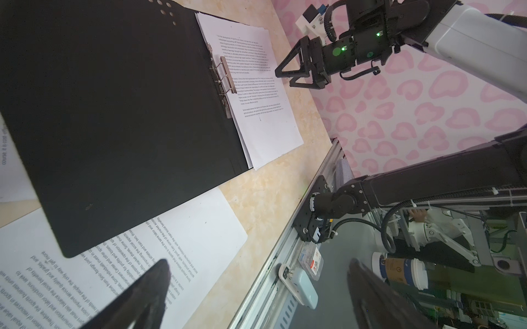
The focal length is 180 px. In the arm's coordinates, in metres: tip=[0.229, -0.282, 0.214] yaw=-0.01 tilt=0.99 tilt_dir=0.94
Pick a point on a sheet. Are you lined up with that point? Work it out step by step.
Sheet: pixel (260, 105)
Spot straight below the gripper: (149, 241)
Gap right in the picture ≈ 0.191 m
Gap up in the picture ≈ 0.267 m
Picture right, in the arm's axes = (cos(yaw), sin(yaw)) = (cos(-0.01), sin(-0.01)) = (1.000, -0.010)
Picture up, in the arm's axes = (-sin(yaw), cos(yaw)) = (0.010, 1.000)
Move = gap right * picture right + gap up * picture up = 0.191 * (1.000, -0.010) + 0.267 * (0.010, 1.000) = (0.194, 0.265) m
New position = tip + move = (0.229, -0.282) + (0.194, 0.265) = (0.423, -0.017) m
Length of the move = sqrt(0.194^2 + 0.265^2) = 0.328 m
Lined up (within 0.02 m)? 0.328 >= 0.02, so no
